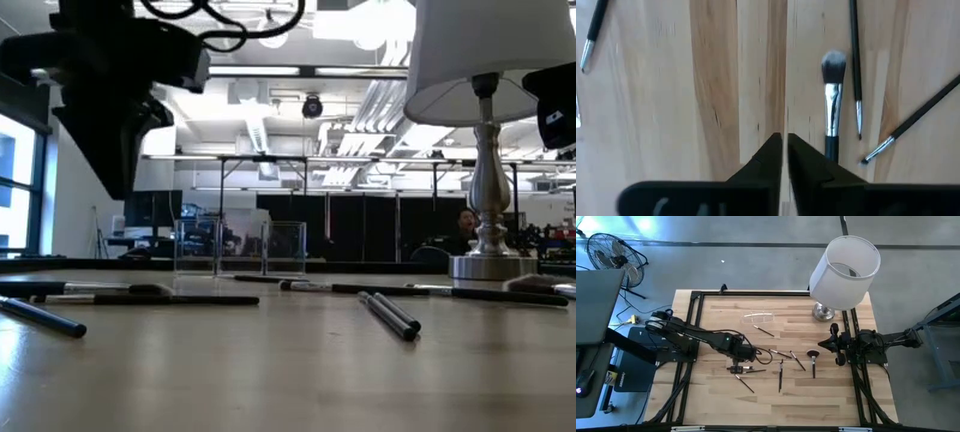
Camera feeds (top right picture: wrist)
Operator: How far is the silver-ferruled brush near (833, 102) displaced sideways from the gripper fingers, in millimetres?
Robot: 48 to the right
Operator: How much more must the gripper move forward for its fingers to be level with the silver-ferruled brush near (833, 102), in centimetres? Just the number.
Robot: 7.1
